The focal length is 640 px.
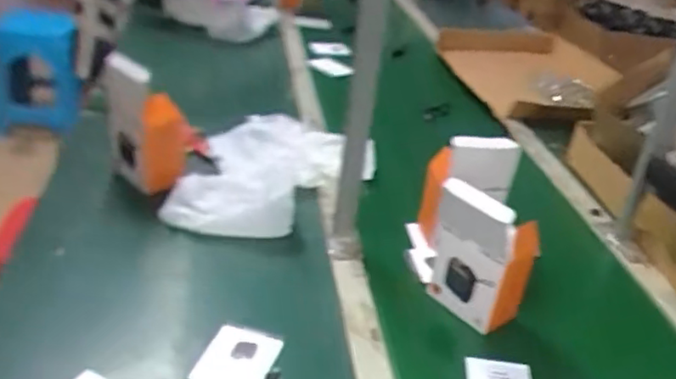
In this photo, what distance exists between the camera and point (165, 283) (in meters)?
0.768

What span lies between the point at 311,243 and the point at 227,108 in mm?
891

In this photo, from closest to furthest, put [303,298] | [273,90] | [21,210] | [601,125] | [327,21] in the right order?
[303,298] < [601,125] < [21,210] < [273,90] < [327,21]

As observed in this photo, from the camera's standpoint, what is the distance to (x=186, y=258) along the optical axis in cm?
80.9

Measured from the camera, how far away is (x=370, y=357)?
2.284ft

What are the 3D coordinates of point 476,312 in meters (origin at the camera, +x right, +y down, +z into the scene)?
(0.164, 0.146, 0.752)

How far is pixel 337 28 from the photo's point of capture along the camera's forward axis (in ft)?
6.085

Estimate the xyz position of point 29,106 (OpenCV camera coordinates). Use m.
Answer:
(-1.119, -0.302, 2.379)

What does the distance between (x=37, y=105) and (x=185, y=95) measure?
3.269 ft

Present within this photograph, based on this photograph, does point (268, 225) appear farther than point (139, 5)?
No

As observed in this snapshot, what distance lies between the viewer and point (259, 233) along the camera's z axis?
0.854 meters

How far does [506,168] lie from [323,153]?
1.032 ft

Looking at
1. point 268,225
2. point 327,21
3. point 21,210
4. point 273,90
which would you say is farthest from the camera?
point 327,21

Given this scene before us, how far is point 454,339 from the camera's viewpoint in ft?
2.566

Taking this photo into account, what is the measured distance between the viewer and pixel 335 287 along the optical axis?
0.778 m

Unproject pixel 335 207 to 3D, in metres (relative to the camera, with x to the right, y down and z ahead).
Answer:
(-0.003, 0.027, 0.982)

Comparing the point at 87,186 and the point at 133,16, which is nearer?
the point at 87,186

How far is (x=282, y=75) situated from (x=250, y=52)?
0.292 feet

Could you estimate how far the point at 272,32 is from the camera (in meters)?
1.463

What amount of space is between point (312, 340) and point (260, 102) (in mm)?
988

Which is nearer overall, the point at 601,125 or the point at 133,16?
the point at 601,125

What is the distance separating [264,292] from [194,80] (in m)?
0.985

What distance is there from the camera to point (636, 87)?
1076 mm
